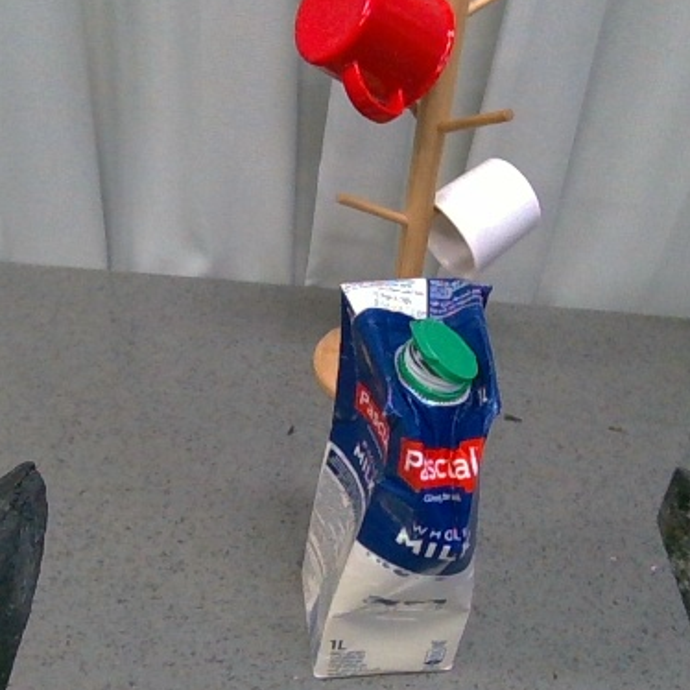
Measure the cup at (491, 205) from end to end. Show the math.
Physical size ≈ 8.6 cm
Endpoints: (431, 252), (526, 179)
Size in the image = √((526 - 431)² + (252 - 179)²) = 120 px
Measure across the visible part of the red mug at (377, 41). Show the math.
Physical size ≈ 9.2 cm
Endpoints: (302, 0), (438, 75)
Size in the image = √((438 - 302)² + (75 - 0)²) = 155 px
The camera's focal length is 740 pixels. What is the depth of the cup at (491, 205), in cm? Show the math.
Distance from the camera = focal length × physical size / size in the image = 740 × 8.6 / 120 = 53.0 cm
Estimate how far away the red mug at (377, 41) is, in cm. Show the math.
Distance from the camera = focal length × physical size / size in the image = 740 × 9.2 / 155 = 43.9 cm
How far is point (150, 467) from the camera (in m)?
0.50
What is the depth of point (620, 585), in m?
0.44
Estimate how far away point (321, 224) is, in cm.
68.7
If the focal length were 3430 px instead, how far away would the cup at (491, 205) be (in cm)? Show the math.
Distance from the camera = focal length × physical size / size in the image = 3430 × 8.6 / 120 = 245.8 cm
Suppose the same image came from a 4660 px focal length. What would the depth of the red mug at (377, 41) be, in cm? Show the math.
Distance from the camera = focal length × physical size / size in the image = 4660 × 9.2 / 155 = 276.6 cm
